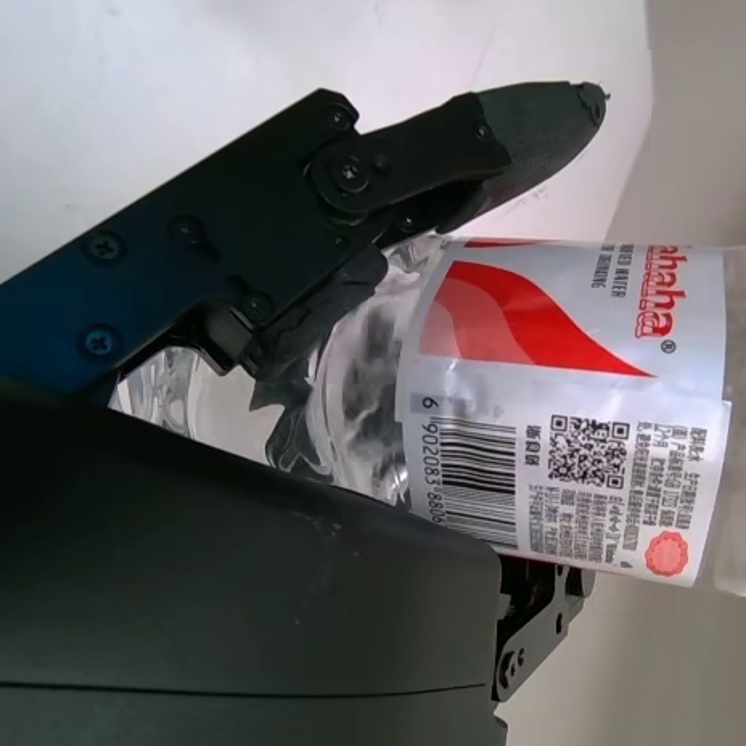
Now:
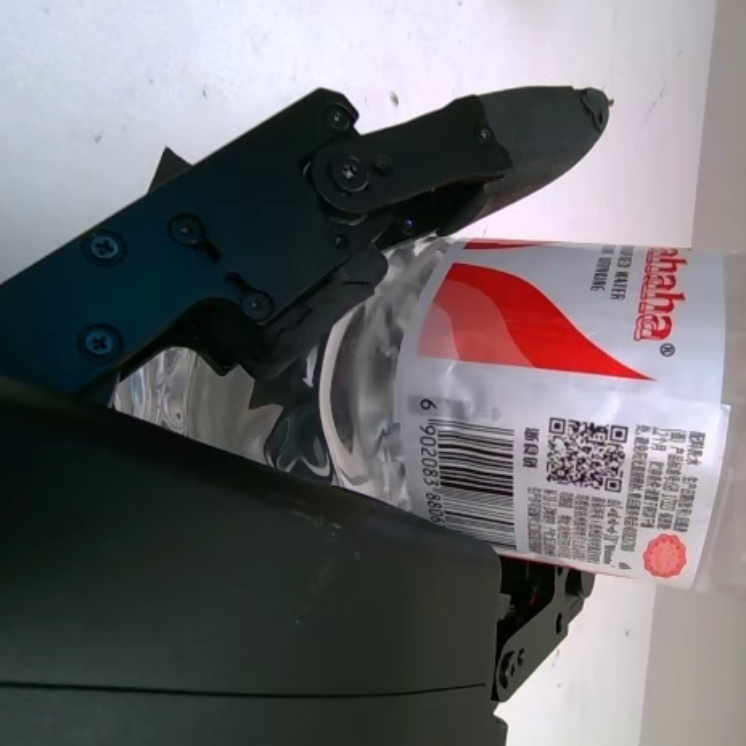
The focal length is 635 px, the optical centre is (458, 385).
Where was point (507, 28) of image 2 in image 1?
[234, 55]
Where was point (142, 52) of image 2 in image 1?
out of view
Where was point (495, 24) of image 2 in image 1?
[208, 46]
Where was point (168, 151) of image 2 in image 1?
out of view
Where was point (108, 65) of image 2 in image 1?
out of view
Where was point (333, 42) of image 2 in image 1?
out of view
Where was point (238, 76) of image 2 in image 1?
out of view
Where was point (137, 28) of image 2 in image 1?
out of view
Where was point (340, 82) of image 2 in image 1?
out of view
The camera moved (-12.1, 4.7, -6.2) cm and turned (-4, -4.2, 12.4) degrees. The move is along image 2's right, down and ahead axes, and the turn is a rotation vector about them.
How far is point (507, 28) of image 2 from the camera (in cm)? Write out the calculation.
Same point in image 1: (234, 55)
Lens distortion: small
With the camera's turn undone = (234, 55) rotated by (4, 4.2, -12.4) degrees = (207, 59)
Parallax in x = 207 - 507 = -300 px
Pixels from centre = 207 - 458 = -251 px
Depth = (focal length * move right - pixels from centre * move ahead) / parallax = (635 * (-12.1) - (-251) * (-6.2)) / (-300) = (-7683.5 - 1556.2) / (-300) = -9239.7 / (-300) = 30.8 cm
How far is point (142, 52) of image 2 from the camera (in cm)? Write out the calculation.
Same point in image 1: out of view, so can't triangulate
Depth: about 14.4 cm
